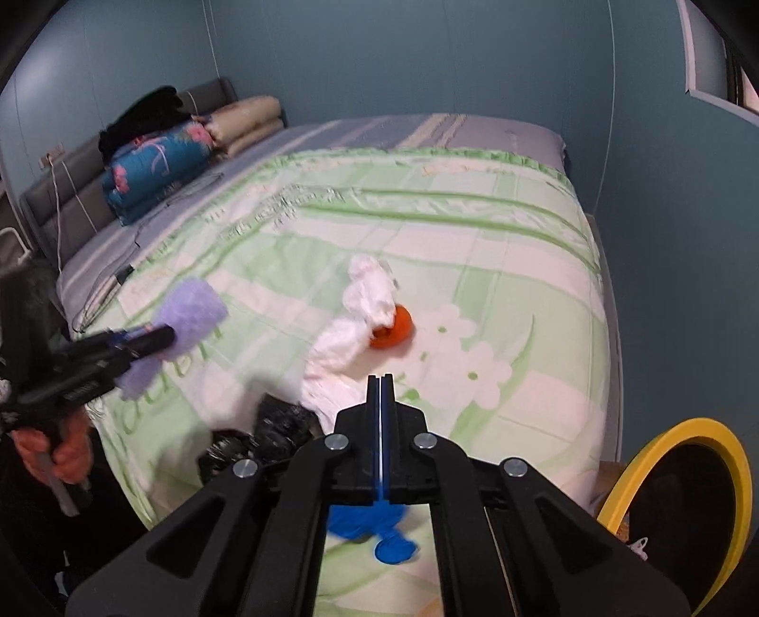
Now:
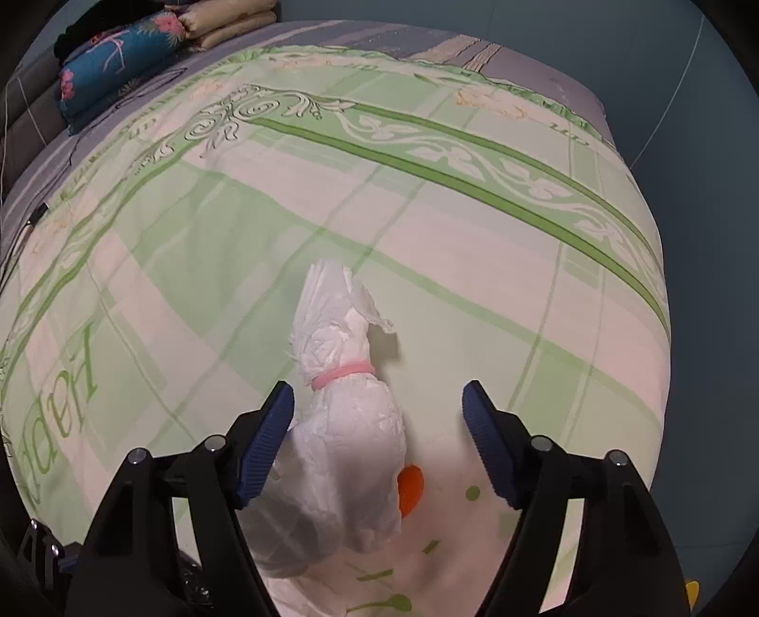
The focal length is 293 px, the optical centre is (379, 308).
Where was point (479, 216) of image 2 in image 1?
[433, 228]
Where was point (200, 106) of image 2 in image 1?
[258, 199]
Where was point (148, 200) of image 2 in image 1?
[244, 252]
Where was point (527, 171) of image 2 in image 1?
[462, 201]
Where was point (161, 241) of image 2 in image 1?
[263, 268]
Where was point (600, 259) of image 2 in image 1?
[507, 229]
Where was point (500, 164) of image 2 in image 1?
[446, 202]
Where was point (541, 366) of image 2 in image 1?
[469, 276]
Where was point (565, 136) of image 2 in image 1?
[495, 174]
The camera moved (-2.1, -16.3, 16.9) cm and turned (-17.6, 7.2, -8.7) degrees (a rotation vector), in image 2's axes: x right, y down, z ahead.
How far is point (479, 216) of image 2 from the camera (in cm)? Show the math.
In image 1: (433, 228)
Lens distortion: too large to triangulate
Depth by eye ≈ 21.3 cm
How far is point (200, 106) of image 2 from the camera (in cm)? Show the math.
In image 1: (258, 199)
Lens distortion: too large to triangulate
Depth by eye ≈ 33.3 cm
